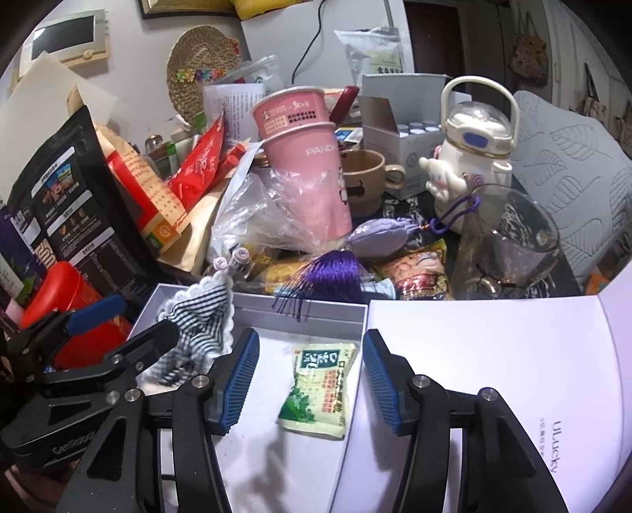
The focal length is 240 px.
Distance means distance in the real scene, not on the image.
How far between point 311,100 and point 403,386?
0.25 m

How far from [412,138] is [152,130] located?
1.761 feet

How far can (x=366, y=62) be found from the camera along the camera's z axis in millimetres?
275

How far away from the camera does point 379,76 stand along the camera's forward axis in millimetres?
251

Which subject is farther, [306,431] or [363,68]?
[363,68]

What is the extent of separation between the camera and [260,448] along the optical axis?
0.15 meters

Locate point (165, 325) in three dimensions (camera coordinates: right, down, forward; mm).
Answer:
(-83, 32, 118)

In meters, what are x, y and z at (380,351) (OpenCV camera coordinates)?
(0.030, 0.036, 0.099)

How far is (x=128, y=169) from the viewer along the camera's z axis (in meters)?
0.17

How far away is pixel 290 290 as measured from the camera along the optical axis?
18.6cm

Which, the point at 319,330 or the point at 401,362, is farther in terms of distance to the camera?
the point at 319,330

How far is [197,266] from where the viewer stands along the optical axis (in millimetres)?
239

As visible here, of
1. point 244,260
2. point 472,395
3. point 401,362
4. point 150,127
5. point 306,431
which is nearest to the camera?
point 472,395

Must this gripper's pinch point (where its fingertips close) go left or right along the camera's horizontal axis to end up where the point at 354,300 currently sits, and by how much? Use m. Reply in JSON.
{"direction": "right", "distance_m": 0.031}

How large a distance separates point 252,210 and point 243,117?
21.1cm

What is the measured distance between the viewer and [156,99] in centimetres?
38.0

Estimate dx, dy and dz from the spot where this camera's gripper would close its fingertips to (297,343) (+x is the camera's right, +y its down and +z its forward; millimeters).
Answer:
(-13, 31, 83)

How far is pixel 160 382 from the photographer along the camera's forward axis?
0.15 meters

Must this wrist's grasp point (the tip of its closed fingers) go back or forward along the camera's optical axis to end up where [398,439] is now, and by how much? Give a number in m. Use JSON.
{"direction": "back", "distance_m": 0.029}

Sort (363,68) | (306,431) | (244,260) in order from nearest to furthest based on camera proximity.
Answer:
(306,431) < (244,260) < (363,68)

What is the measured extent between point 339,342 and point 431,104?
1.365 ft

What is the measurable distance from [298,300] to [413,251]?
0.393 feet

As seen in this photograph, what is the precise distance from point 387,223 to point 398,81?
0.861ft

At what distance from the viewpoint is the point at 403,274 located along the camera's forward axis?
0.659 feet

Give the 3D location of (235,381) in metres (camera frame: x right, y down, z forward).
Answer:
(-0.028, 0.042, 0.082)

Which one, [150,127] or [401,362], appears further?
[150,127]

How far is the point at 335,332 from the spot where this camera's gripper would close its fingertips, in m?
0.07
